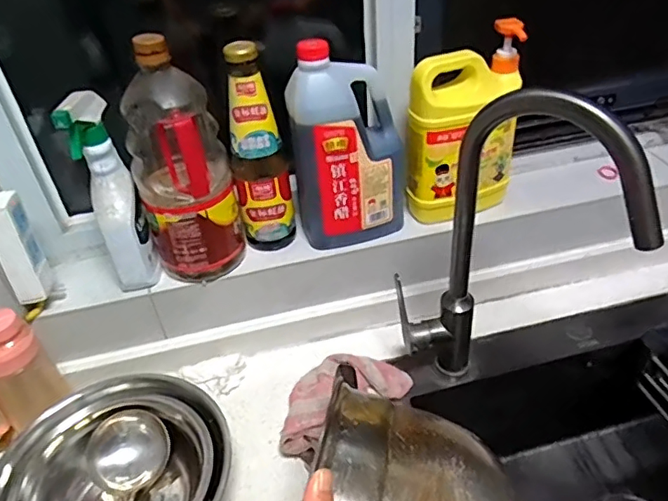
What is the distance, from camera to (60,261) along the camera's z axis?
725 millimetres

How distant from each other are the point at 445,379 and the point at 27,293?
0.527m

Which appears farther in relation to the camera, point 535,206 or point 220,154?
point 535,206

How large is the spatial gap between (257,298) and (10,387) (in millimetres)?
321

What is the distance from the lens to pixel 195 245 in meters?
0.662

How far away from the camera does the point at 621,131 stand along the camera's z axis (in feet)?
1.430

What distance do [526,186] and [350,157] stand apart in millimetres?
333

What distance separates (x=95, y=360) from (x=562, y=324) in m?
0.642

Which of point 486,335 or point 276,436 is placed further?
point 486,335

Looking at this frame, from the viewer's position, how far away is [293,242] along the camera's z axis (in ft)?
2.477

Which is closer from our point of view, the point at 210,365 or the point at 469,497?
the point at 469,497

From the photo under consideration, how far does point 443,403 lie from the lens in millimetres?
789

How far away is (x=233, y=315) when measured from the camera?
78.4cm

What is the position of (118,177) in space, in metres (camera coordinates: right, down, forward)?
(-0.253, -0.086, 0.641)

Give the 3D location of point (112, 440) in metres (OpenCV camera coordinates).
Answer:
(-0.253, 0.217, 0.624)

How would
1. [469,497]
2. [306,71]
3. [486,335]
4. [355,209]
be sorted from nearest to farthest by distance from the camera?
[469,497]
[306,71]
[355,209]
[486,335]

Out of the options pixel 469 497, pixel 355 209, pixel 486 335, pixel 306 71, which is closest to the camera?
pixel 469 497

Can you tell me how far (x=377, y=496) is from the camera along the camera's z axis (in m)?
0.371

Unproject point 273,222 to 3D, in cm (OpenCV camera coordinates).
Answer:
(-8.0, -3.7, 71.7)

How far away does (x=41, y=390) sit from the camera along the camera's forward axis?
64.1 cm

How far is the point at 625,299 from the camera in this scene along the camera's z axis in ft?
2.656

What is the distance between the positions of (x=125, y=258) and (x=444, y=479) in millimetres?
455

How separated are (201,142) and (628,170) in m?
0.429
